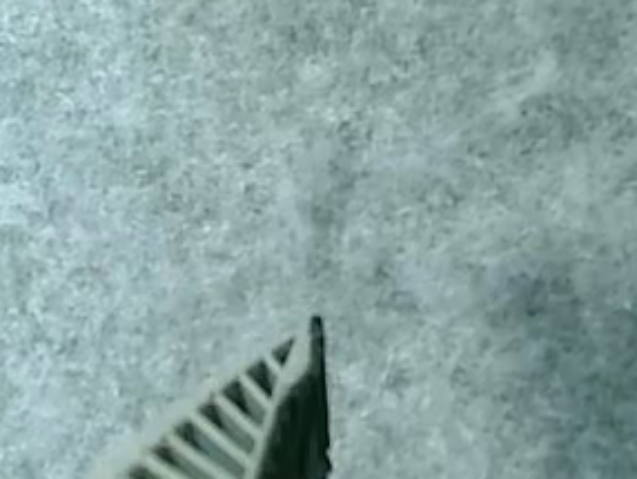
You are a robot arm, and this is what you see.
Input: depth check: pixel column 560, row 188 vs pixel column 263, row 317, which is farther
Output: Pixel column 263, row 317
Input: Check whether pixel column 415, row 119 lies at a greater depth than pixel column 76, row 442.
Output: No
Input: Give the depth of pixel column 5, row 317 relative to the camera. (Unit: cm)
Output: 19.7 centimetres
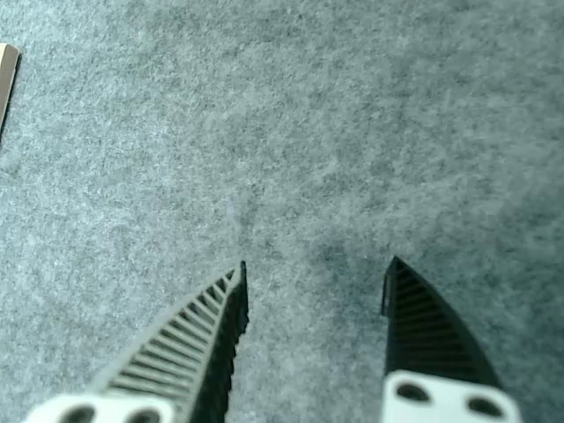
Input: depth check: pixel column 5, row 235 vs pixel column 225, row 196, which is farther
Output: Pixel column 5, row 235
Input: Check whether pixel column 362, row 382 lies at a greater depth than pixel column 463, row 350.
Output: Yes
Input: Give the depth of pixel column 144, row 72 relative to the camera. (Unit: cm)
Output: 19.9 centimetres
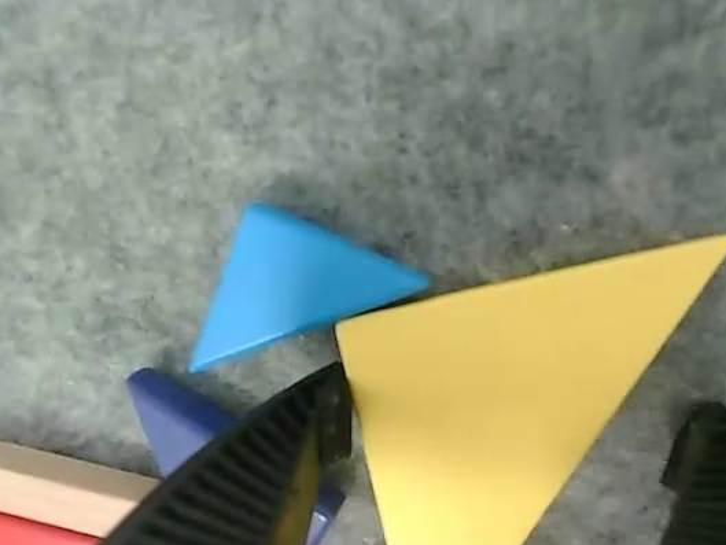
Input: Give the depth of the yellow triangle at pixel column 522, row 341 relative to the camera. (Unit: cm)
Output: 10.5 centimetres
